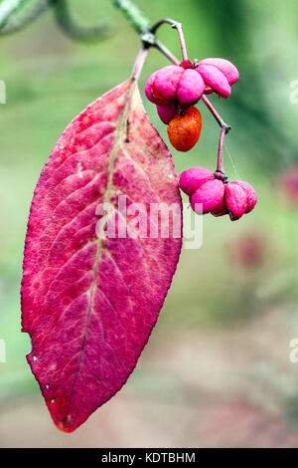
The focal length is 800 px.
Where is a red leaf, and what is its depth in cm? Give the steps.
Position in the image: (90, 270)
Edges: (70, 431), (120, 85)
Apparent size = √((120 - 70)² + (431 - 85)²) = 350 px
Physical size ≈ 7.2 cm
Depth = focal length × physical size / apparent size = 800 × 7.2 / 350 = 16.5 cm
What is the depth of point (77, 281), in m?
0.165
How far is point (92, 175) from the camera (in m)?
0.167
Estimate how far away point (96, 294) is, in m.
0.164
